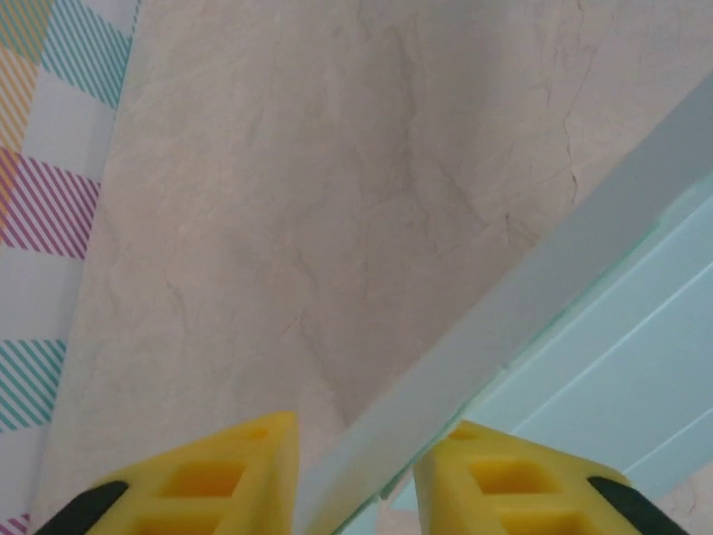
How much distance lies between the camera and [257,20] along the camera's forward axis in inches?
17.30

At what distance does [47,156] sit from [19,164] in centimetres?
2.9

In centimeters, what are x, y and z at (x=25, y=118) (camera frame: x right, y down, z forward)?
(-31.3, -14.1, 40.8)

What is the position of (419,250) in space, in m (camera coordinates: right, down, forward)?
(0.051, -0.013, 0.354)

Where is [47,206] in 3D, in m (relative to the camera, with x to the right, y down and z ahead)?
(-0.310, -0.061, 0.434)

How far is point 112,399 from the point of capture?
428mm

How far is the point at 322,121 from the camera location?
399 mm

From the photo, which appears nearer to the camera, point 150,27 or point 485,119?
point 485,119

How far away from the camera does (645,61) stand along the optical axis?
320mm

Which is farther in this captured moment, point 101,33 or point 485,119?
point 101,33

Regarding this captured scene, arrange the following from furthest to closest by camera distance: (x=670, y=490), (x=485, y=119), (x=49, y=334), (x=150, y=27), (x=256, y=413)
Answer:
(x=150, y=27) → (x=49, y=334) → (x=256, y=413) → (x=485, y=119) → (x=670, y=490)

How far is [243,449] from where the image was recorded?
0.239 feet

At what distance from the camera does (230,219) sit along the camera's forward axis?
1.361 ft

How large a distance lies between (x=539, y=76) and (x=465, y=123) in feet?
0.214

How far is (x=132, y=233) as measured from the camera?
0.450 meters

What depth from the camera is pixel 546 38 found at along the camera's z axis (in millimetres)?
346

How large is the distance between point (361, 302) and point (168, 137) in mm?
274

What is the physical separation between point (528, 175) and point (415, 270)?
4.42 inches

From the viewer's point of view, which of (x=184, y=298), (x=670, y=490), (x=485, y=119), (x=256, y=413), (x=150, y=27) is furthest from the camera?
(x=150, y=27)

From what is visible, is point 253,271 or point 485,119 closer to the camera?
point 485,119

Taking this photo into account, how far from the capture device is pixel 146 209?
1.475 ft

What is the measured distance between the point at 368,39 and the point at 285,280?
230mm

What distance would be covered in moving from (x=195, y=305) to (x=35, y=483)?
25.9cm
